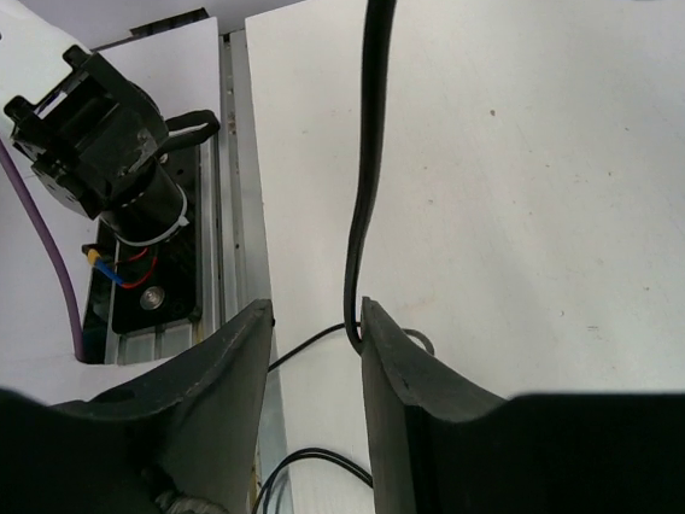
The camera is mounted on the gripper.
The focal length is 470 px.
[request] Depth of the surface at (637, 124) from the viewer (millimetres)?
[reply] ~367 millimetres.
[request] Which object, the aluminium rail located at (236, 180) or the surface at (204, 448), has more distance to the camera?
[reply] The aluminium rail located at (236, 180).
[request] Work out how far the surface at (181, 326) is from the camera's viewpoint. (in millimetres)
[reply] ~355 millimetres.
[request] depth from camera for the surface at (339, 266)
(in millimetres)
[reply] ~354 millimetres.
